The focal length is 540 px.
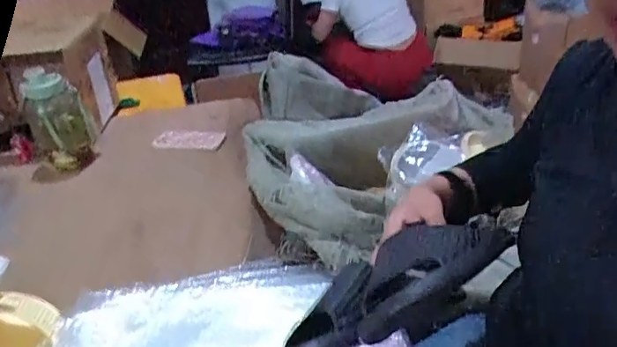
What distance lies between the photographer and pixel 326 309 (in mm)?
493

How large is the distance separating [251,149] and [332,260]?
34.5cm

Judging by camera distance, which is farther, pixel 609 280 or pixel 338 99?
pixel 338 99

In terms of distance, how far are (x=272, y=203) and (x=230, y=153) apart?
1.033ft

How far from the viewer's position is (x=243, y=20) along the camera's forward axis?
7.708 ft

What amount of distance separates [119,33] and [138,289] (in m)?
1.760

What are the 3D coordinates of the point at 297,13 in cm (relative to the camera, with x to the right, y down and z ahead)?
(-5.4, -77.8, 261.2)

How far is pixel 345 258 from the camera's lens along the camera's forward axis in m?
0.780

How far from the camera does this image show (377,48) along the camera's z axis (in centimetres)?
244.5

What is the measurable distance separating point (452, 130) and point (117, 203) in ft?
2.197

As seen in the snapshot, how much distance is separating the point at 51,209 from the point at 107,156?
17.9 centimetres

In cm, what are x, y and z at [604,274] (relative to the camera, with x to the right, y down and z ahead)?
(23.8, 8.1, 43.2)

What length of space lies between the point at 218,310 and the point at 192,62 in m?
1.855

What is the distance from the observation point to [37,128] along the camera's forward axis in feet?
3.775

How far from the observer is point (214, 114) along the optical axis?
123.2 cm

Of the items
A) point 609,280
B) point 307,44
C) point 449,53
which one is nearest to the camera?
point 609,280

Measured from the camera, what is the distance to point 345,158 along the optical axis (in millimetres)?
1138

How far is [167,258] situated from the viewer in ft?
3.284

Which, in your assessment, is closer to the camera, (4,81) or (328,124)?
(328,124)

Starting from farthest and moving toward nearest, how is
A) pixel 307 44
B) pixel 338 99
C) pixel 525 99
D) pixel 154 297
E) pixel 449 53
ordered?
pixel 307 44, pixel 449 53, pixel 525 99, pixel 338 99, pixel 154 297

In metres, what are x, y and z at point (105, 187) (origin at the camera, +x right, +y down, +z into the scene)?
(-0.398, 0.027, 1.053)

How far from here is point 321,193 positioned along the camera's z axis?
837 mm

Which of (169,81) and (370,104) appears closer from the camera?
(370,104)
